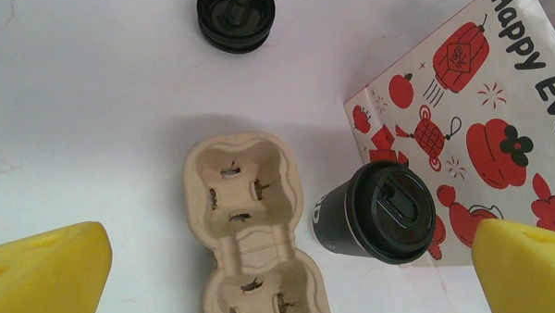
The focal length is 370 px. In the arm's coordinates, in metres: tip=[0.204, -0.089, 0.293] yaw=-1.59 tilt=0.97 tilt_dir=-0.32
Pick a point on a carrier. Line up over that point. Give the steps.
Carrier: pixel (252, 239)
Spot straight below the gripper: (165, 270)
Offset right in the picture ≈ 0.064 m
Offset up in the picture ≈ 0.024 m
Picture right, in the arm's axes = (cos(yaw), sin(yaw)) = (cos(-1.59), sin(-1.59)) = (-0.019, -1.000)
Picture up, in the arm's axes = (-sin(yaw), cos(yaw)) = (1.000, -0.019)
Move = offset right × picture right + offset up × picture up = 0.064 × (-0.019, -1.000) + 0.024 × (1.000, -0.019) = (0.023, -0.064) m
New position = tip + move = (0.204, -0.089) + (0.023, -0.064) = (0.227, -0.153) m
Length of the move = √(0.023² + (-0.064)²) = 0.068 m
Lined up already (within 0.02 m)? 0.068 ≥ 0.02, so no
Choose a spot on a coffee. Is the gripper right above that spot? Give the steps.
Coffee: pixel (385, 211)
Spot straight below the gripper: (165, 270)
Offset right in the picture ≈ 0.156 m
Offset up in the picture ≈ 0.042 m
Picture right, in the arm's axes = (cos(yaw), sin(yaw)) = (cos(-1.59), sin(-1.59)) = (-0.019, -1.000)
Picture up, in the arm's axes = (-sin(yaw), cos(yaw)) = (1.000, -0.019)
Move = offset right × picture right + offset up × picture up = 0.156 × (-0.019, -1.000) + 0.042 × (1.000, -0.019) = (0.039, -0.157) m
New position = tip + move = (0.204, -0.089) + (0.039, -0.157) = (0.243, -0.246) m
Length of the move = √(0.039² + (-0.157)²) = 0.162 m
Lined up (within 0.02 m)? 0.162 ≥ 0.02, so no
